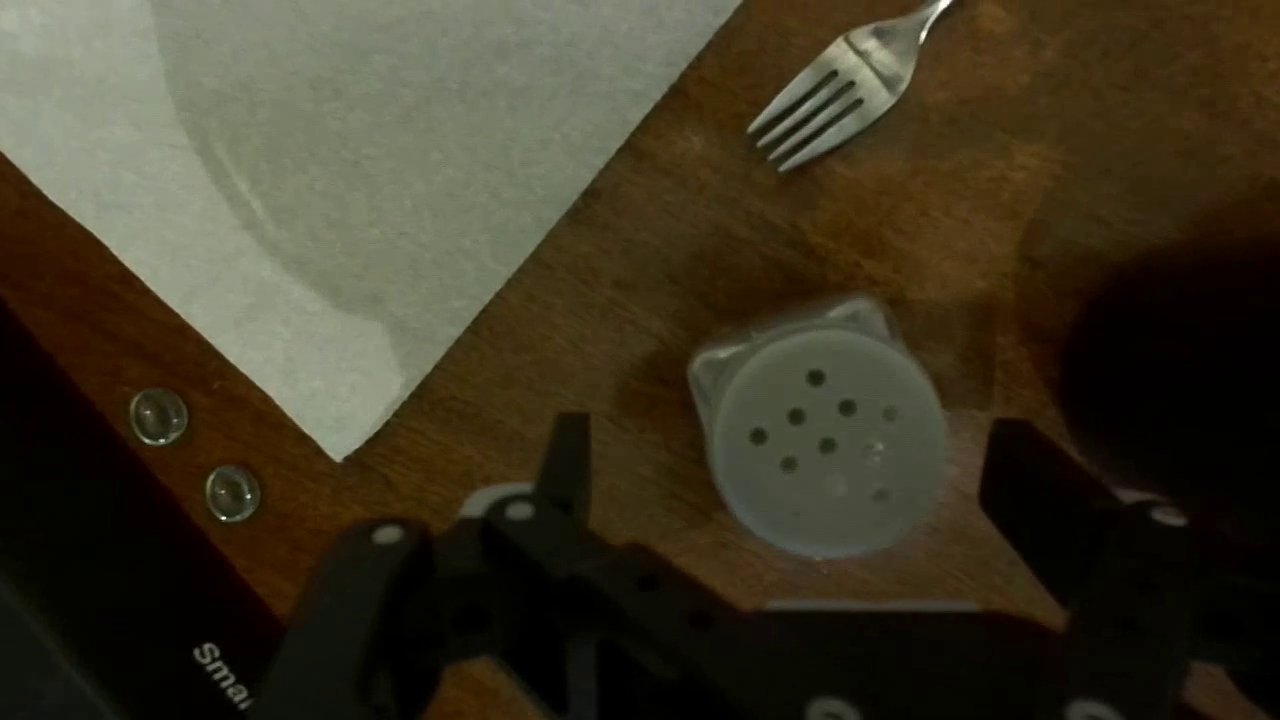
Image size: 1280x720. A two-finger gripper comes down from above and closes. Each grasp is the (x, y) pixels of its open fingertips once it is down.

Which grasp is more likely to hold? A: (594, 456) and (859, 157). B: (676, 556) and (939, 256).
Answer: B

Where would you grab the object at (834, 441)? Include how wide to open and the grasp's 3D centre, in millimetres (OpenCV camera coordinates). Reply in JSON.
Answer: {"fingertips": [[684, 491], [940, 339]], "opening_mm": 66, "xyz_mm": [37, 13, 165]}

